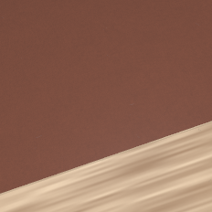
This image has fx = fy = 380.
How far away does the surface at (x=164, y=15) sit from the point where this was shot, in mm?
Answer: Approximately 1332 mm.
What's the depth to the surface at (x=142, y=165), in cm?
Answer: Roughly 21.7 cm from the viewpoint.
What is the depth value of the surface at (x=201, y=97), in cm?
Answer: 116.4 cm, roughly.
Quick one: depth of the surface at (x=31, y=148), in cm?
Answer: About 117.6 cm.
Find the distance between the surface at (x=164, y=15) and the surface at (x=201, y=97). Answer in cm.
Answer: Approximately 33.3 cm.
